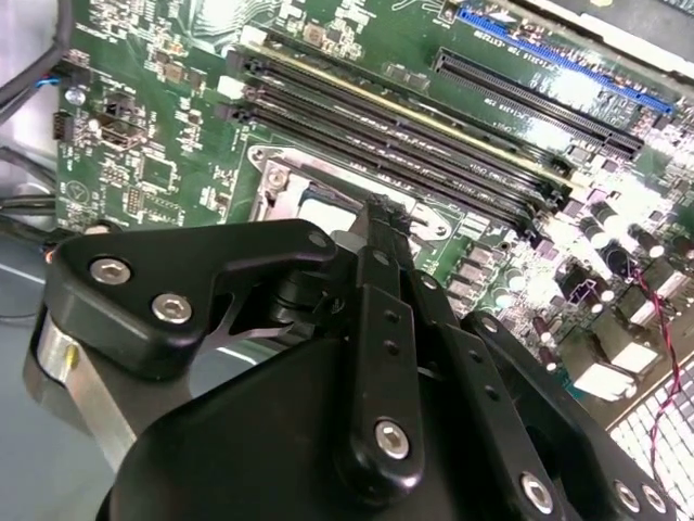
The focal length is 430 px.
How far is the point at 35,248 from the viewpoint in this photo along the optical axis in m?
0.262

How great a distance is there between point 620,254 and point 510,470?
16.9cm

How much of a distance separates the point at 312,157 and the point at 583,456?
15.4cm

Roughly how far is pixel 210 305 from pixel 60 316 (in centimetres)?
2.4

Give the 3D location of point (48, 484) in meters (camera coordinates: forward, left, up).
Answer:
(0.171, 0.120, -0.091)

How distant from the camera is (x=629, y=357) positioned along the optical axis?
199 millimetres

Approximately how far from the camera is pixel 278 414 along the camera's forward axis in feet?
0.220

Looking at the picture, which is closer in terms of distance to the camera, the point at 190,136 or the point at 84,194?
the point at 190,136

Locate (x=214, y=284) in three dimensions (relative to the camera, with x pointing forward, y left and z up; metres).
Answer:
(0.083, 0.025, -0.005)

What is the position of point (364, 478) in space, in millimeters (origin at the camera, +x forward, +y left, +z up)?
(58, -3, -30)

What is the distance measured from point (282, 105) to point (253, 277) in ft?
0.368

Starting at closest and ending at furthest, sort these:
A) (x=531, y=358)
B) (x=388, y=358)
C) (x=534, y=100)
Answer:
(x=388, y=358) < (x=531, y=358) < (x=534, y=100)

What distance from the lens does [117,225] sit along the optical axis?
0.230 meters

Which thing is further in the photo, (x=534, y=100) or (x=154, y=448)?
(x=534, y=100)

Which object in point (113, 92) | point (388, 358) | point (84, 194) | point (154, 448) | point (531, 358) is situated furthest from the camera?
point (84, 194)

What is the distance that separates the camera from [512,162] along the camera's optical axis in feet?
0.608

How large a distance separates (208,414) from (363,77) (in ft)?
0.502

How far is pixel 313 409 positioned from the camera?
0.232ft

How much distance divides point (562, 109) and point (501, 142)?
2.6 cm

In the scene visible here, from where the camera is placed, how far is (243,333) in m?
0.100

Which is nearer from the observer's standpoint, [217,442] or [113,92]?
[217,442]

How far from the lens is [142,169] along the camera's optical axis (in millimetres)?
212

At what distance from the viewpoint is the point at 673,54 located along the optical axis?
102mm
